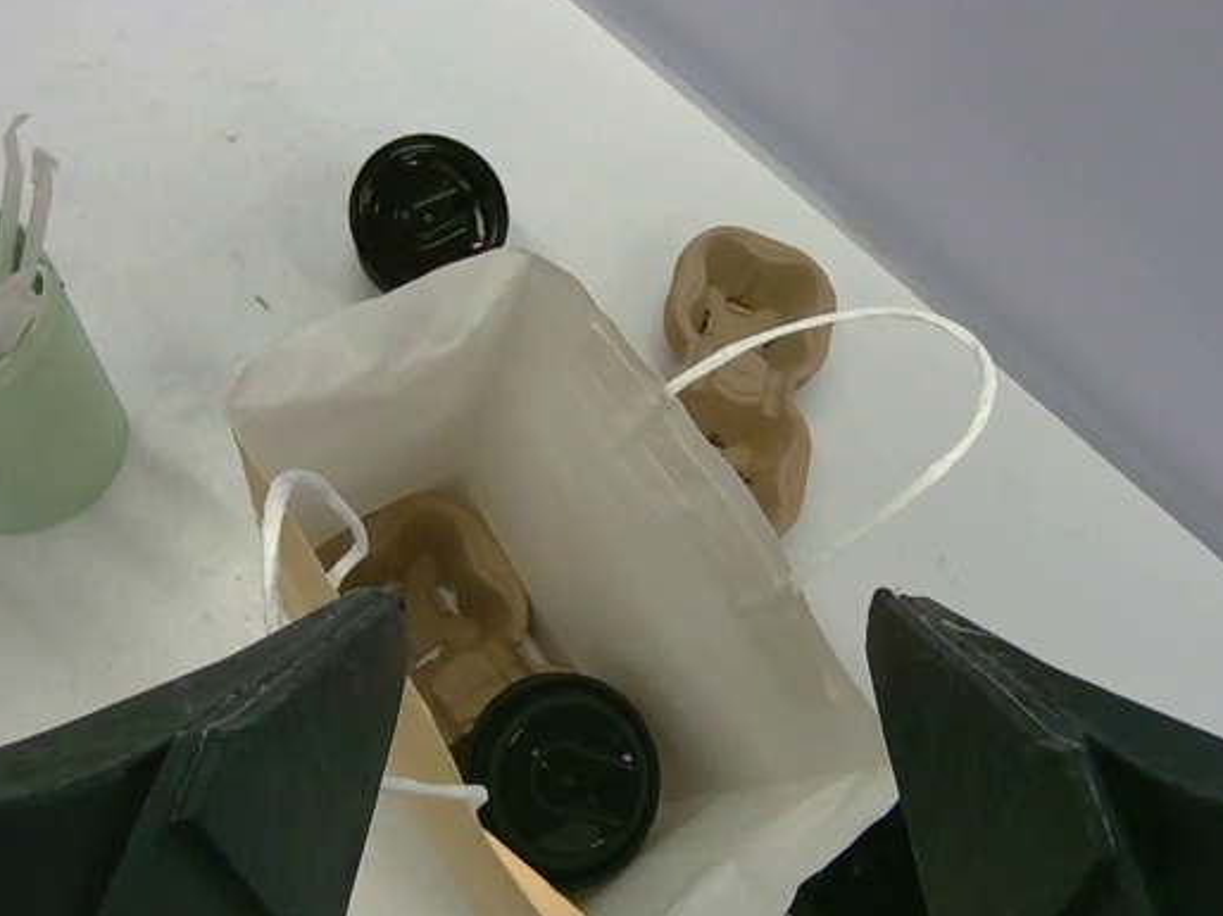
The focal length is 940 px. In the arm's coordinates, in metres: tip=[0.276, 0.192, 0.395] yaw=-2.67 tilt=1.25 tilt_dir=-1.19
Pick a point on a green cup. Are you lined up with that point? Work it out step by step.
Green cup: pixel (34, 448)
Spot straight below the gripper: (437, 725)
Gap right in the image ≈ -0.196 m
Gap up in the image ≈ 0.115 m
Image right, in the arm's axes = (cos(yaw), sin(yaw)) = (cos(-2.67), sin(-2.67)) = (-0.891, -0.454)
Image up, in the arm's axes = (-sin(yaw), cos(yaw)) = (0.454, -0.891)
Move = gap right × image right + gap up × image up = -0.196 × (-0.891, -0.454) + 0.115 × (0.454, -0.891) = (0.227, -0.013) m
New position = tip + move = (0.276, 0.192) + (0.227, -0.013) = (0.503, 0.179) m
Distance to move = √(0.227² + (-0.013)²) = 0.227 m
Lined up (within 0.02 m)? 0.227 ≥ 0.02, so no
